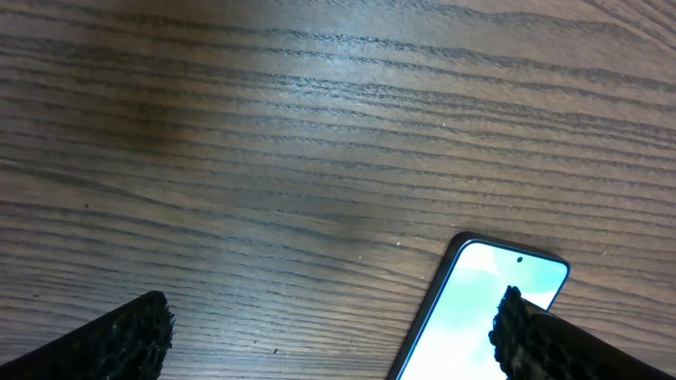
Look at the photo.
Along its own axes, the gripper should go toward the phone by 0.061 metres right and 0.090 metres down.
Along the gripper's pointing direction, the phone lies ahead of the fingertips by 0.059 metres.
